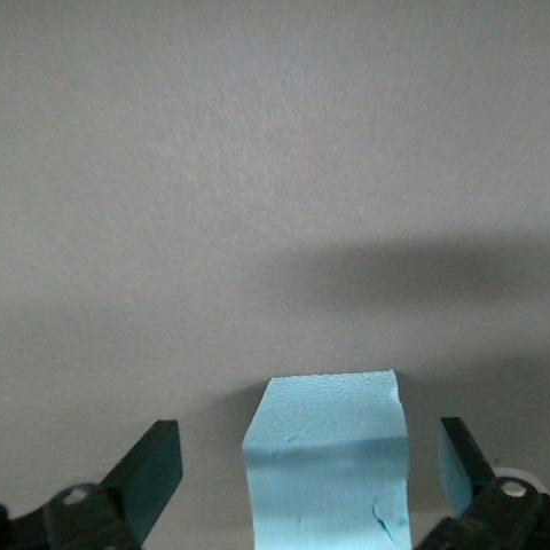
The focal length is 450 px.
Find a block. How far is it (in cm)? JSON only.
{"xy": [325, 464], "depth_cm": 14.7}
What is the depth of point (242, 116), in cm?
18.7
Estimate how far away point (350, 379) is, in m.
0.196
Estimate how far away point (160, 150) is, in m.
0.190
